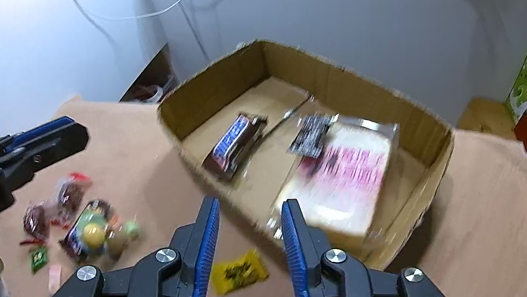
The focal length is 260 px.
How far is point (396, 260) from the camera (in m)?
0.186
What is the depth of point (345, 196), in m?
0.196
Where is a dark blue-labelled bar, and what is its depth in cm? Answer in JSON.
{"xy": [233, 147], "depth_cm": 26.4}
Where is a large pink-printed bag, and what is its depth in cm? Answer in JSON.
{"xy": [349, 177], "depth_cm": 20.3}
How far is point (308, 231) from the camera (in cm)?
9.4
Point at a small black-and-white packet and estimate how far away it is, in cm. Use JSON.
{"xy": [310, 134], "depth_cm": 22.6}
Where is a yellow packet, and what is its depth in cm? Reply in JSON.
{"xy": [240, 271], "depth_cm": 20.3}
